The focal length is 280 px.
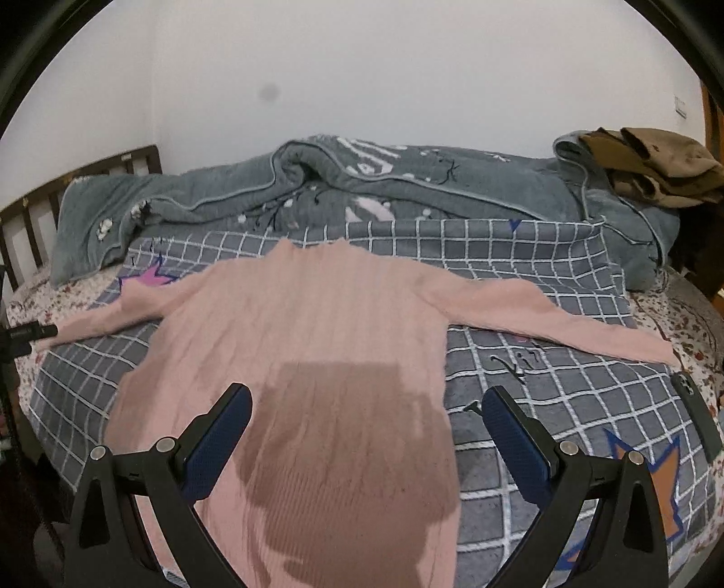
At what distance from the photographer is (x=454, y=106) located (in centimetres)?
65.3

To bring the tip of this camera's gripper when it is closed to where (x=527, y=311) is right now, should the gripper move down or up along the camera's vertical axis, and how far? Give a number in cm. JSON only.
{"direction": "up", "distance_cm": 3.3}

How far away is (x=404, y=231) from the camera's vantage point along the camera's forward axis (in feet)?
1.550

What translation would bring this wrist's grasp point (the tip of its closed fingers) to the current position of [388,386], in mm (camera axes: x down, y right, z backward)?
(30, 16, -104)

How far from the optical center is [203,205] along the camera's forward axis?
514 mm

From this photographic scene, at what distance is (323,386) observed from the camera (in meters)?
0.233

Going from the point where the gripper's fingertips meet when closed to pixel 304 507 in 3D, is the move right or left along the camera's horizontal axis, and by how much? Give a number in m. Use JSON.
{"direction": "left", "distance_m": 0.043}

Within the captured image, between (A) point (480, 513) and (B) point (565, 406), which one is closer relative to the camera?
(A) point (480, 513)

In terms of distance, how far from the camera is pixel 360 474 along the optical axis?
167 millimetres

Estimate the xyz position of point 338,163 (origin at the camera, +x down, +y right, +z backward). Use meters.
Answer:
(-0.292, -0.059, -0.505)

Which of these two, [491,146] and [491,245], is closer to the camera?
[491,245]

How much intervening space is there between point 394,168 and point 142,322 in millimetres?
560

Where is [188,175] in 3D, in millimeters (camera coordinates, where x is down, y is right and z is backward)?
(-381, -513, -610)

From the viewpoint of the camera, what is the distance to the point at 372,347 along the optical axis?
0.914 feet

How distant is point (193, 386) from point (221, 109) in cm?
104.3

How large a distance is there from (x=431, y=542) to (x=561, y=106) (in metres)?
1.081

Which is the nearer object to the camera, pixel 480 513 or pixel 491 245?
pixel 480 513

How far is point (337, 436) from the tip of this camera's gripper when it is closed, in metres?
0.088

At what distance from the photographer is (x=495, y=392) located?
0.099 meters

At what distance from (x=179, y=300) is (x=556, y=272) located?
0.637 m

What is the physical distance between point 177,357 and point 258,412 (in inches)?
5.43

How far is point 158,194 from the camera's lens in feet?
1.787

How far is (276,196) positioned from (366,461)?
1.702 ft

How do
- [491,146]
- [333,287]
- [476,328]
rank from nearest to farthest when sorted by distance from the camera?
[476,328] → [333,287] → [491,146]

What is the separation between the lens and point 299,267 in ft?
1.410

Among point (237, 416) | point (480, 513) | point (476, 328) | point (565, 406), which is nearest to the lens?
point (237, 416)

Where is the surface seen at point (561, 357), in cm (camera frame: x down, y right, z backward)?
(5.4, 21.6, -25.3)
